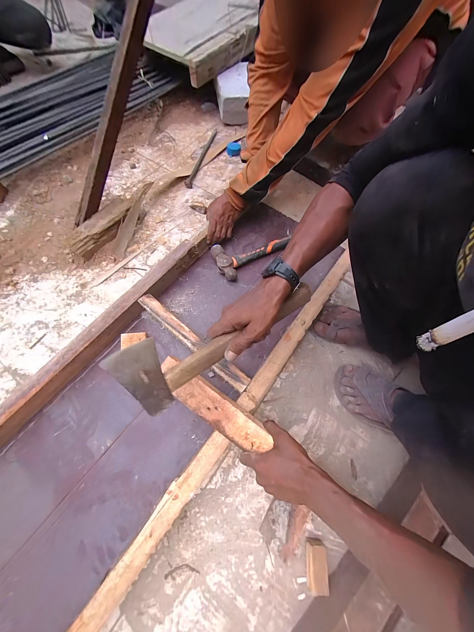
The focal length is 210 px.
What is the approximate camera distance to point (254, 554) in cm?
41.3

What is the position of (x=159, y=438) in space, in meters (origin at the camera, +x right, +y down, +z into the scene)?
(-0.169, 0.267, 0.468)

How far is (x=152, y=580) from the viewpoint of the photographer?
0.397 metres

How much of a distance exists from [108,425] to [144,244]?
1.692 ft

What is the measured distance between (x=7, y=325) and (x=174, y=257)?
48.9 cm

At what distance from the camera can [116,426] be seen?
0.471 metres

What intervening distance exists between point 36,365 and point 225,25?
1381 millimetres

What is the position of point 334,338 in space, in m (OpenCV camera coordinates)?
(0.252, 0.058, 0.554)

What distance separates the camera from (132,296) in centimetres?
53.6

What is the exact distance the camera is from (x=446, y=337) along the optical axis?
0.111 metres

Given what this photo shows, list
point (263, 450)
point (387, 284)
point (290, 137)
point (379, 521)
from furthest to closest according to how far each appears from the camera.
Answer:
point (290, 137) → point (263, 450) → point (387, 284) → point (379, 521)

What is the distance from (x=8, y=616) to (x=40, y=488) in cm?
17.2

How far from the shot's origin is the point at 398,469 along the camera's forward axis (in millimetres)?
471

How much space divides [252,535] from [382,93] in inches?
38.38

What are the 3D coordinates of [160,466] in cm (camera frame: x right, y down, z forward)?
(-16.0, 31.5, 44.8)

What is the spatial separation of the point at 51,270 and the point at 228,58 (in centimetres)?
103.5

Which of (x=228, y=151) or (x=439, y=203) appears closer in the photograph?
(x=439, y=203)

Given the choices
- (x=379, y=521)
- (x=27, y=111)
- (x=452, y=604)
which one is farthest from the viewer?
(x=27, y=111)

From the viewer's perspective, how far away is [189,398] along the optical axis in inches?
16.68

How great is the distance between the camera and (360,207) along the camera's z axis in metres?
0.290

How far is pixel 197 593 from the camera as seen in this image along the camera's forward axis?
0.392 metres

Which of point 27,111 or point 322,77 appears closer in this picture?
point 322,77

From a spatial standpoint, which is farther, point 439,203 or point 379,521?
point 379,521
